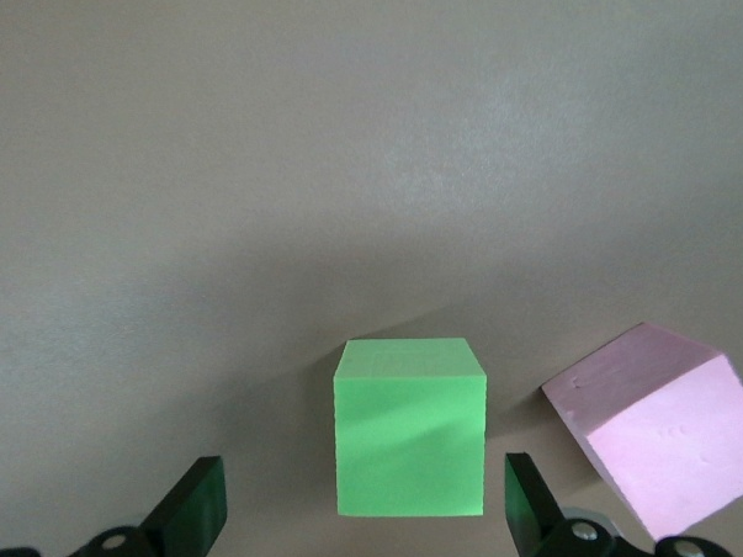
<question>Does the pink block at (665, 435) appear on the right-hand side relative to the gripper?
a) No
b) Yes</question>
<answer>b</answer>
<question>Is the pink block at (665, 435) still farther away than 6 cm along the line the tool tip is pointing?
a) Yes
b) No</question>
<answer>b</answer>
